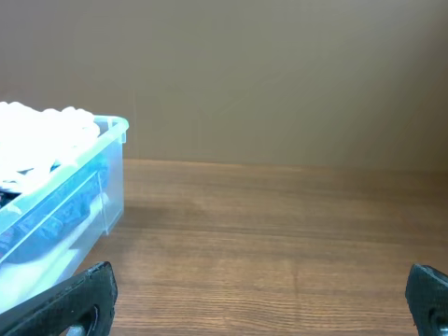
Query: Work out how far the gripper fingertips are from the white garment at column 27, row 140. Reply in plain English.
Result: Straight-line range from the fingertips to the white garment at column 27, row 140: 34.6 cm.
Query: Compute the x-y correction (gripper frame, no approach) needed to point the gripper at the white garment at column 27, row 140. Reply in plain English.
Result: The sideways and vertical offset from the gripper's axis to the white garment at column 27, row 140 is 25.8 cm to the left and 3.6 cm down.
